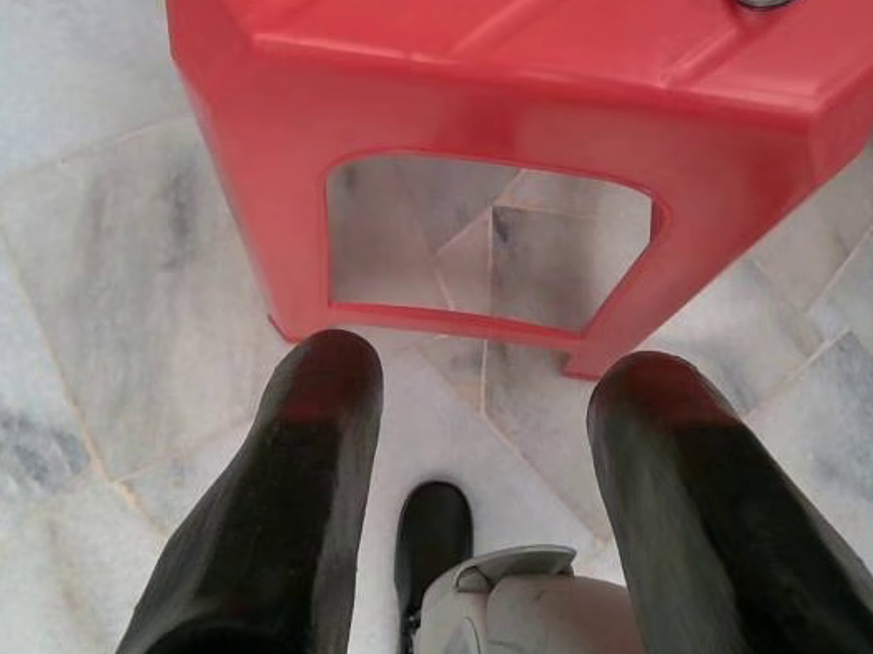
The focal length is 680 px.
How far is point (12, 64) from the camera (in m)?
0.689
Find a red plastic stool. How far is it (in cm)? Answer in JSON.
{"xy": [594, 65], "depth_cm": 23.2}
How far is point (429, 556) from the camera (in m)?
0.608
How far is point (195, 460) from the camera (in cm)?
64.0
